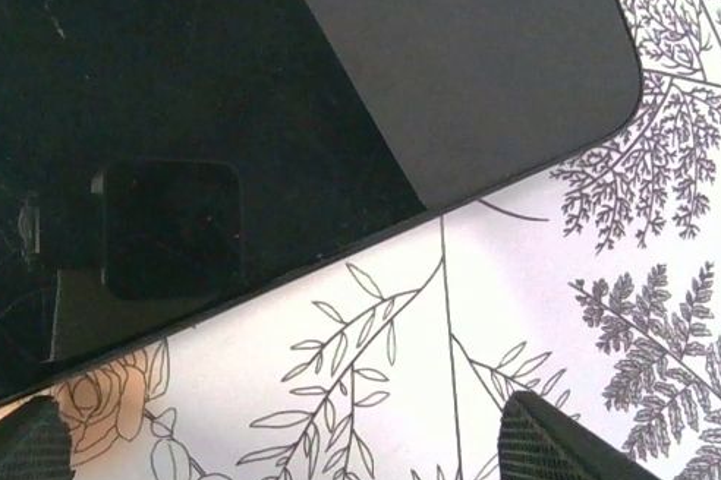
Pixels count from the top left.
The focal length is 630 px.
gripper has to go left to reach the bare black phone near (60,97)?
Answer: yes
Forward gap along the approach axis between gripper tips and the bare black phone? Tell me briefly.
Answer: That'd be 17 mm.
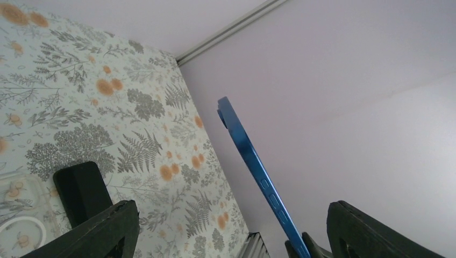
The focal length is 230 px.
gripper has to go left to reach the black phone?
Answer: yes
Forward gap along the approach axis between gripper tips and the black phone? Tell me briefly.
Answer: That'd be 224 mm.
